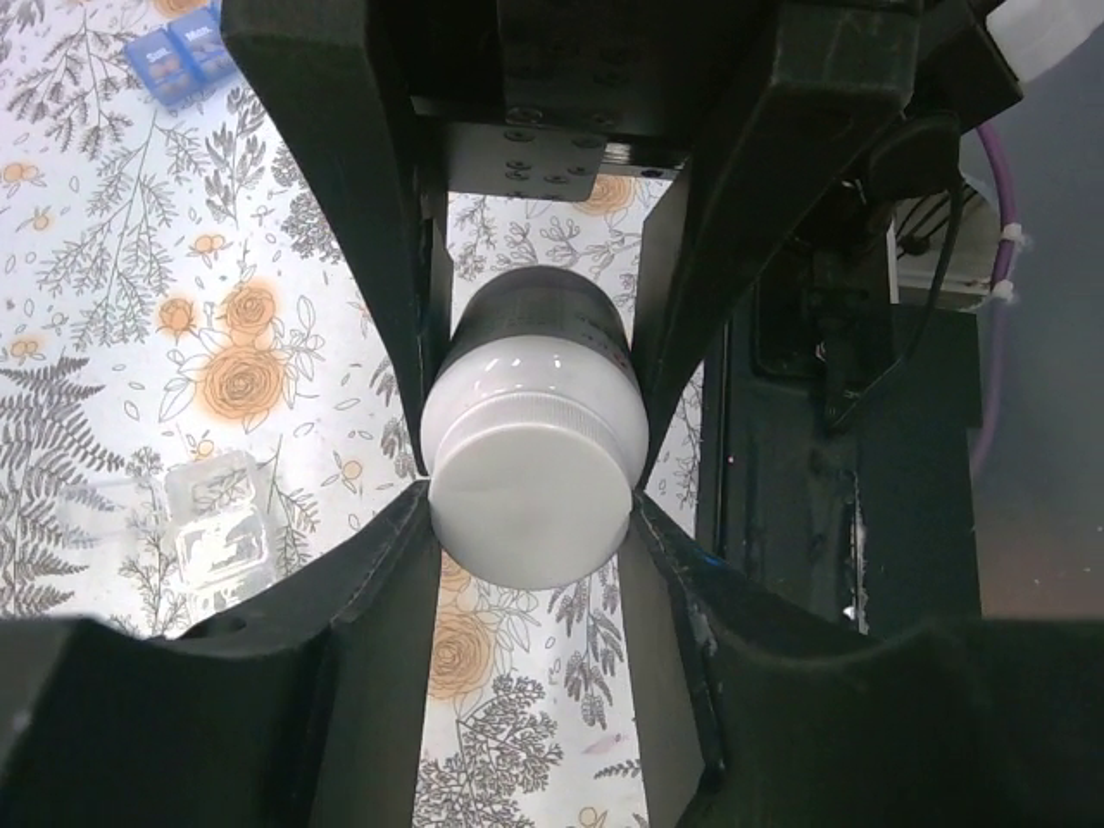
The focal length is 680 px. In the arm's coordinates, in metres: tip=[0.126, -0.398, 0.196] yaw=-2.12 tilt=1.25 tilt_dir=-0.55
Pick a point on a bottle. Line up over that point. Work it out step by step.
Bottle: pixel (532, 466)
Spot straight below the gripper: (532, 502)
Offset right in the picture ≈ 0.001 m
Offset up in the picture ≈ -0.001 m
Picture right, in the arm's axes = (cos(yaw), sin(yaw)) = (cos(-2.12), sin(-2.12)) = (-0.522, -0.853)
Picture up, in the arm's axes = (-sin(yaw), cos(yaw)) = (0.853, -0.522)
Move = offset right × picture right + offset up × picture up = 0.001 × (-0.522, -0.853) + (-0.001) × (0.853, -0.522) = (-0.001, 0.000) m
New position = tip + move = (0.126, -0.398) + (-0.001, 0.000) = (0.125, -0.398) m
Length of the move = √((-0.001)² + 0.000²) = 0.001 m
Already lined up (within 0.02 m)? 0.001 < 0.02, so yes
